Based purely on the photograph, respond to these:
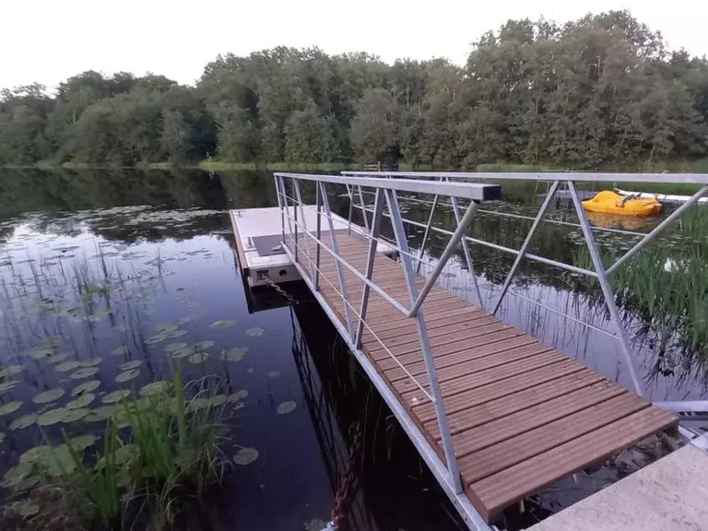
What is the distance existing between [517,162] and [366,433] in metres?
27.4

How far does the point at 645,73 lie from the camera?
23137 mm

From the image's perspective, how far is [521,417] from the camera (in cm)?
214

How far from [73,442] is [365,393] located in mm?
2085

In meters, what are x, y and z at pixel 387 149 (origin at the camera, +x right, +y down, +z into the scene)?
(2.76, -9.05, 32.73)

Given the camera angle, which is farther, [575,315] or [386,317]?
[575,315]

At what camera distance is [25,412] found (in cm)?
358

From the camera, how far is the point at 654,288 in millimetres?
4345

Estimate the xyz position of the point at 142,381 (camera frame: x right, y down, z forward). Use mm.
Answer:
(-1862, 1032, 3958)

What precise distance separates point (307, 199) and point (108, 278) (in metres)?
10.2

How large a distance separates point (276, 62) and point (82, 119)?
734 inches

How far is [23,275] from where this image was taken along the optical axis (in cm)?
698

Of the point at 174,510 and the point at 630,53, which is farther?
the point at 630,53

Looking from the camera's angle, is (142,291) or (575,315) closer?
(575,315)

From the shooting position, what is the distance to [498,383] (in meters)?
2.47

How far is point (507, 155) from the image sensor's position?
27.6 m

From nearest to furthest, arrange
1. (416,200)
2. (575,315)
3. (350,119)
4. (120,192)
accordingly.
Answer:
(575,315) < (416,200) < (120,192) < (350,119)

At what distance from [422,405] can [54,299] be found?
218 inches

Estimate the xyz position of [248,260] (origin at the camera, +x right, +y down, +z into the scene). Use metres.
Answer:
(-1.48, -0.07, 6.19)

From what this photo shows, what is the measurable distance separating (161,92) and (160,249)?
4445cm

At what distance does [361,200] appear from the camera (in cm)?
481

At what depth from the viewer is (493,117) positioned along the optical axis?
88.9 feet

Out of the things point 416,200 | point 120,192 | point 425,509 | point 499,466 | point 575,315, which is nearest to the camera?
point 499,466
